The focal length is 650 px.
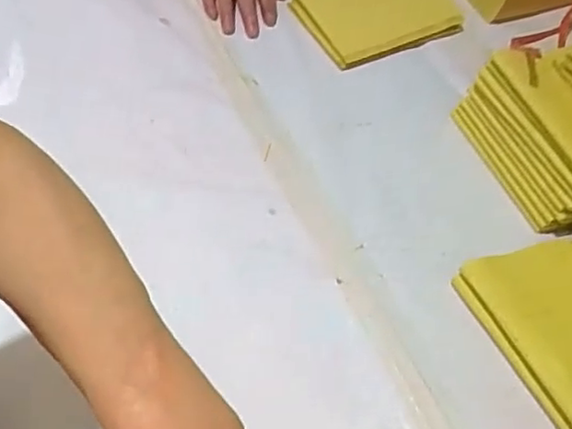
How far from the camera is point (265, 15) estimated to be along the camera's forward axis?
77.9cm

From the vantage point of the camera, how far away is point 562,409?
19.69 inches

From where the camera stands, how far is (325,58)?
0.74m

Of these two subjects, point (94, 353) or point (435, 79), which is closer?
point (94, 353)

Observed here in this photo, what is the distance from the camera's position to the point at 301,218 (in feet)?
1.98

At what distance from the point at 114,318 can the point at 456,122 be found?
547 mm

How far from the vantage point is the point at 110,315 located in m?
0.27

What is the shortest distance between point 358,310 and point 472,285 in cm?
9.6

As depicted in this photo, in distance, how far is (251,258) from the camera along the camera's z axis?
579 millimetres

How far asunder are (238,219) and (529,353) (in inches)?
10.54

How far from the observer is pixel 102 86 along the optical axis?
0.70 m

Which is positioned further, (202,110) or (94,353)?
(202,110)

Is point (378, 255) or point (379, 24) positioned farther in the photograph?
point (379, 24)

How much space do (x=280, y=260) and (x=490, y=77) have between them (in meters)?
0.27

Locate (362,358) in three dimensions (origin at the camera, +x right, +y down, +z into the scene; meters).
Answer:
(0.062, 0.119, 0.533)

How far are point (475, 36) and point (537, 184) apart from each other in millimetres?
262

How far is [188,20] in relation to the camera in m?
0.77

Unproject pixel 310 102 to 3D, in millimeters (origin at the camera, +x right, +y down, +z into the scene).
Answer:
(24, -118, 711)

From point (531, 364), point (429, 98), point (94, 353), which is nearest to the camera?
point (94, 353)

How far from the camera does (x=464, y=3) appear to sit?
0.82m

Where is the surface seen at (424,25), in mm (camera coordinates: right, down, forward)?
(154, -214, 785)

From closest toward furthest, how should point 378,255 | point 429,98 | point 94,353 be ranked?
point 94,353
point 378,255
point 429,98

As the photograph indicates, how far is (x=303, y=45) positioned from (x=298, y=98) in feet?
0.26
